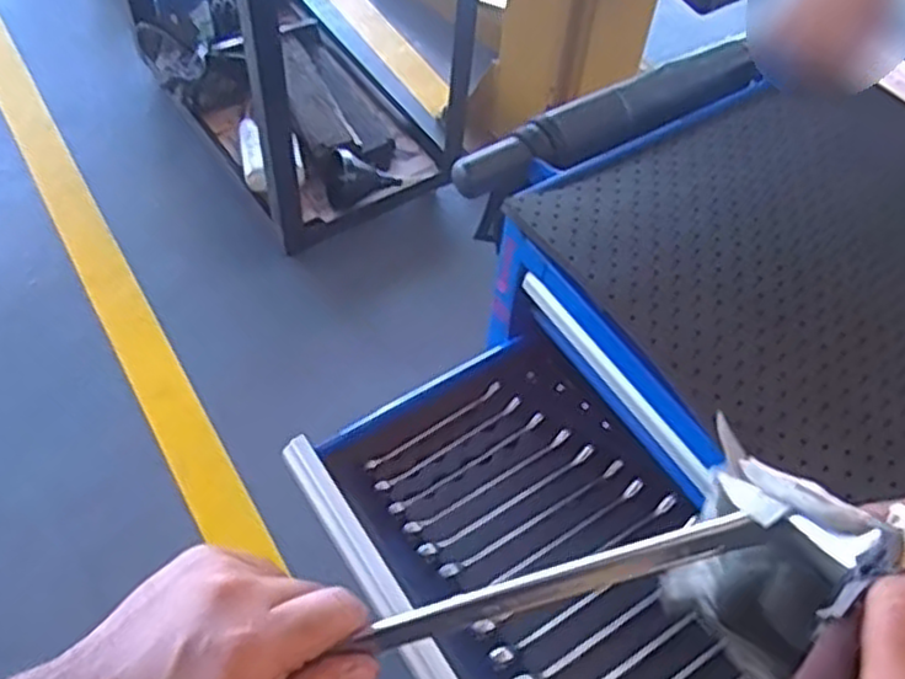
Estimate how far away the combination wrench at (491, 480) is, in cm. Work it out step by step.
Edge pixels: (404, 529), (559, 430)
Physical size across the line of sight ≈ 15.9 cm
Size in the image = √((559 − 404)² + (529 − 430)²) = 184 px
Focal length ≈ 840 px
Depth = focal length × physical size / size in the image = 840 × 15.9 / 184 = 72.6 cm
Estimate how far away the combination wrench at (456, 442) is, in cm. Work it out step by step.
Edge pixels: (378, 492), (522, 396)
Physical size across the line of sight ≈ 15.3 cm
Size in the image = √((522 − 378)² + (492 − 396)²) = 173 px
Depth = focal length × physical size / size in the image = 840 × 15.3 / 173 = 74.3 cm
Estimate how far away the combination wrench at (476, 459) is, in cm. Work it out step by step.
Edge pixels: (391, 514), (546, 417)
Physical size across the line of sight ≈ 16.1 cm
Size in the image = √((546 − 391)² + (514 − 417)²) = 183 px
Depth = focal length × physical size / size in the image = 840 × 16.1 / 183 = 73.9 cm
